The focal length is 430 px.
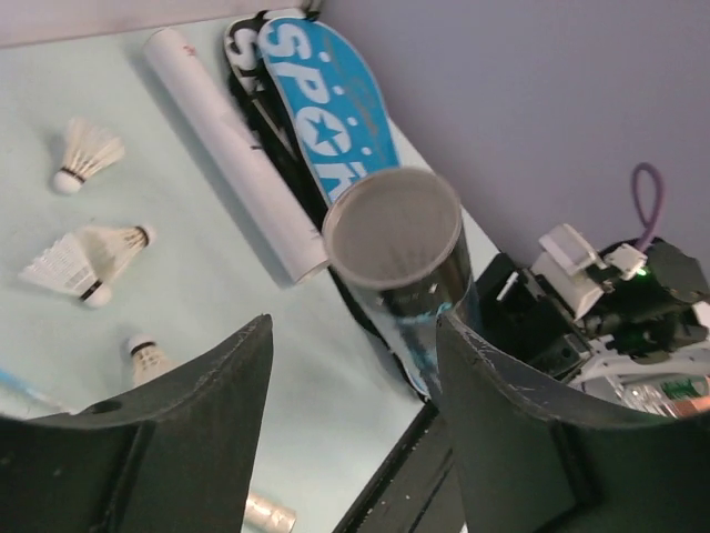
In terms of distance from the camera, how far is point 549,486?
63 mm

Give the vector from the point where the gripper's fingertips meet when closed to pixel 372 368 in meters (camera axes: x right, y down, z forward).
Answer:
(0.021, 0.121, 0.463)

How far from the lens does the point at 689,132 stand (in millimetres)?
646

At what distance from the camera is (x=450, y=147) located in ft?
2.935

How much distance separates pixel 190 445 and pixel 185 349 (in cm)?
45.4

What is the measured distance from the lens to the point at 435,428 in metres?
0.621

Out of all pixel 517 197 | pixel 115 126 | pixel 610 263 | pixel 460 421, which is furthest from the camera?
pixel 517 197

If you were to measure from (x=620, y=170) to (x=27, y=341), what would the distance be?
2.826ft

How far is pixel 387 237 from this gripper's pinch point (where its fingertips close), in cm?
7.4

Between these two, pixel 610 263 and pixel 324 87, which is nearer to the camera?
pixel 610 263

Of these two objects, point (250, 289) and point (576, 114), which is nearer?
point (250, 289)

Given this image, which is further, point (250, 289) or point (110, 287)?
point (250, 289)

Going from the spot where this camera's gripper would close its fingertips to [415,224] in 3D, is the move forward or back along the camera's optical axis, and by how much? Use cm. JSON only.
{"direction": "forward", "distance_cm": 6.0}

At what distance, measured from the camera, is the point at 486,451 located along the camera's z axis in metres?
0.093

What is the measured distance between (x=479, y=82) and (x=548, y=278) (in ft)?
1.824

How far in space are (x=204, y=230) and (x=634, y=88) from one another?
67.1 cm

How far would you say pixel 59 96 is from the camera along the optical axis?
541 millimetres

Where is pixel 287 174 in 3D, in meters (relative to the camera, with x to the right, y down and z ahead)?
(-0.108, -0.144, 0.657)

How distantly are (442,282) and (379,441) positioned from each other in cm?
43.5

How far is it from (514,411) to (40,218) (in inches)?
21.79

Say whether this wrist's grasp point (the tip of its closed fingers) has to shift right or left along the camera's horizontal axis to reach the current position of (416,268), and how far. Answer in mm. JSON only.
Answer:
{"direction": "right", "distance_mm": 29}

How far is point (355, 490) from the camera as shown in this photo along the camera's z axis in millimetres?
529

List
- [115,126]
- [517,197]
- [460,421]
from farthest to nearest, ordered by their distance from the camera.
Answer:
[517,197] > [115,126] > [460,421]

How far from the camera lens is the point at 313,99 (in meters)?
0.733

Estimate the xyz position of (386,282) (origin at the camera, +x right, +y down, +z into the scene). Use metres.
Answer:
(0.012, 0.006, 0.191)

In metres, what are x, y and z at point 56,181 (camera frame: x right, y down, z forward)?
(-0.341, -0.099, 0.483)

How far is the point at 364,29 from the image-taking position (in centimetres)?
88.3
